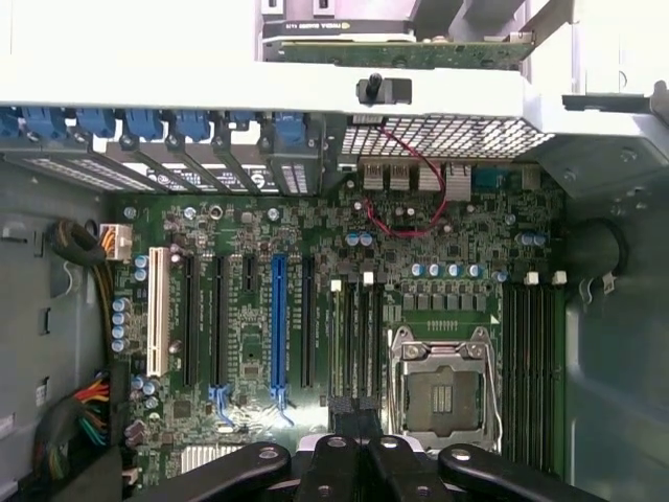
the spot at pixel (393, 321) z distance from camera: 29.5 centimetres
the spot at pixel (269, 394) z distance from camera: 29.0 centimetres
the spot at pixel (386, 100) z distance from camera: 14.7 centimetres
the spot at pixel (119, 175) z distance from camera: 23.2 centimetres
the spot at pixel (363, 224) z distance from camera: 29.7 centimetres
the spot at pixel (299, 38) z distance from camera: 23.7 centimetres
